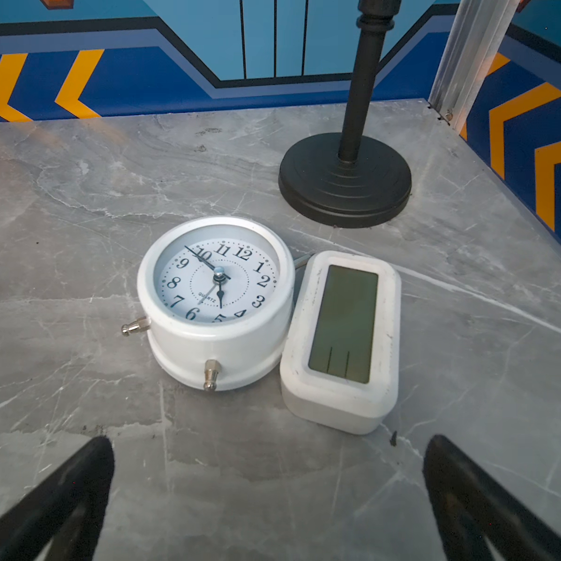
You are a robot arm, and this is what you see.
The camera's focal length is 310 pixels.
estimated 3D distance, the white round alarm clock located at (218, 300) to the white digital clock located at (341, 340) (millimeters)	65
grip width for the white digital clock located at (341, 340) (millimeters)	54
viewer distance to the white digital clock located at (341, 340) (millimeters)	156
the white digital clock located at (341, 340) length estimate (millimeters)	90
